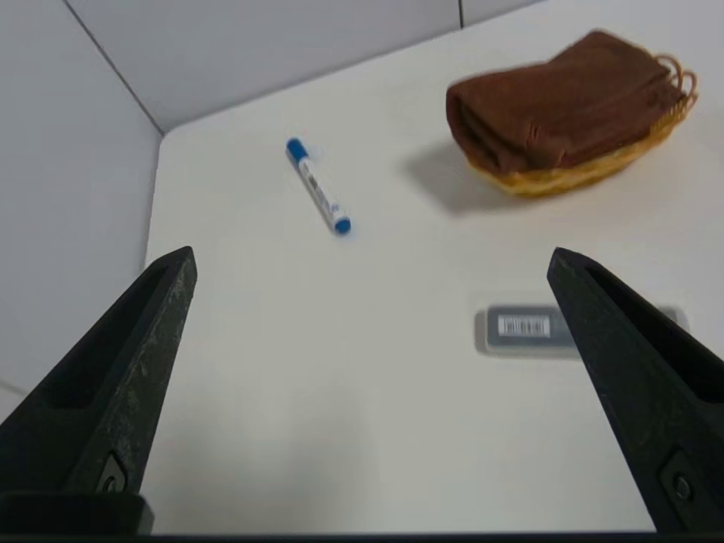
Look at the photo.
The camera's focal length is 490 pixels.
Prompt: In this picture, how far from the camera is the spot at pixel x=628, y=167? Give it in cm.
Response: Approximately 42 cm.

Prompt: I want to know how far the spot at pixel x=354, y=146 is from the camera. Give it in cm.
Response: That's 52 cm.

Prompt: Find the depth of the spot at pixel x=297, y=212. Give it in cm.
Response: Maybe 49 cm.

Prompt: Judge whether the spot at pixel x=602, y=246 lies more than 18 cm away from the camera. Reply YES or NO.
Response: YES

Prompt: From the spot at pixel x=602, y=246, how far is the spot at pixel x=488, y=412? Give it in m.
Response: Around 0.16 m, point to point.

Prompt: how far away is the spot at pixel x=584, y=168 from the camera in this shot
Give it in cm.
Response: Close to 38 cm.

